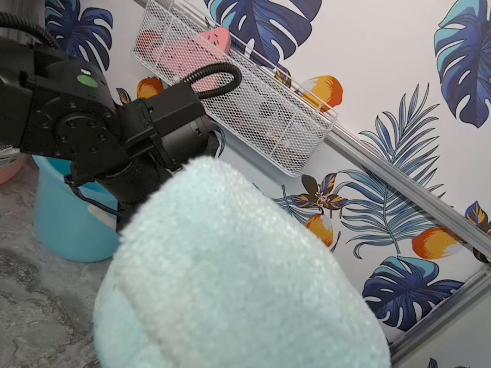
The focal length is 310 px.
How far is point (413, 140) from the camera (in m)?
0.596
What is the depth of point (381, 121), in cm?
60.4
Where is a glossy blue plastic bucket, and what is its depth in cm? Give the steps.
Position in the image: (71, 232)
Edges: (39, 177), (94, 261)
Span in the image = sqrt((94 - 39)^2 + (261 - 177)^2) = 100 px
True span ≈ 16.8 cm
Depth = focal length * true span / span in the image = 310 * 16.8 / 100 = 52.1 cm
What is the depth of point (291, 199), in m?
0.731
